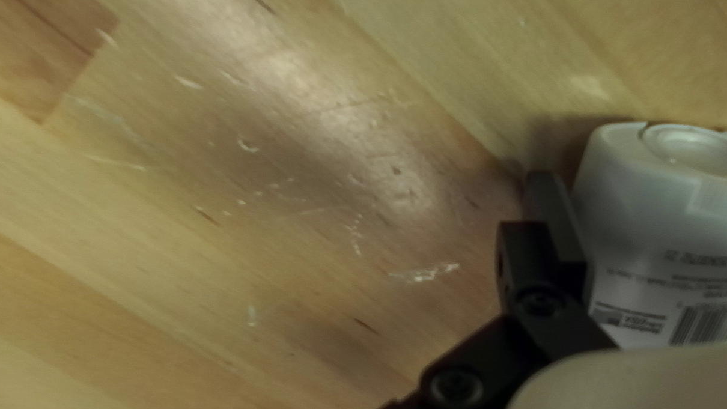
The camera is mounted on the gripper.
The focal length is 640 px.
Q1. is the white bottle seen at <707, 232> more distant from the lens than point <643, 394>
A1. Yes.

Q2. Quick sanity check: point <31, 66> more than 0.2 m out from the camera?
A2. No.

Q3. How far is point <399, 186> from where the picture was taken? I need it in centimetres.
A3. 16.2 cm.

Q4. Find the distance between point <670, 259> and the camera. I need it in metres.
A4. 0.131 m.

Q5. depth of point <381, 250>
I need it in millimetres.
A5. 172 mm.

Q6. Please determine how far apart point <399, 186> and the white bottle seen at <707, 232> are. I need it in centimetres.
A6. 7.2 cm.

